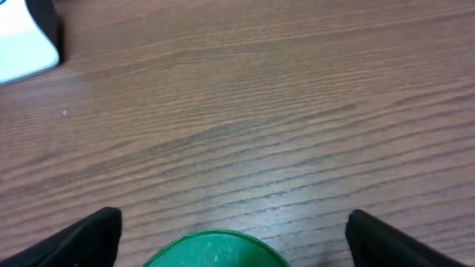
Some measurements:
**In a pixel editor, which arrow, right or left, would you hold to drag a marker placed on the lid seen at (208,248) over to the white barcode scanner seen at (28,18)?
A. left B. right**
A

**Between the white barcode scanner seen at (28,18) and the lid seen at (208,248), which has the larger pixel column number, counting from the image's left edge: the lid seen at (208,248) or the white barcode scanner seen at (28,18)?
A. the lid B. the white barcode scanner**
A

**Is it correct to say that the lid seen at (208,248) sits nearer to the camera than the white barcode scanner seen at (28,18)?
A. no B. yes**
B

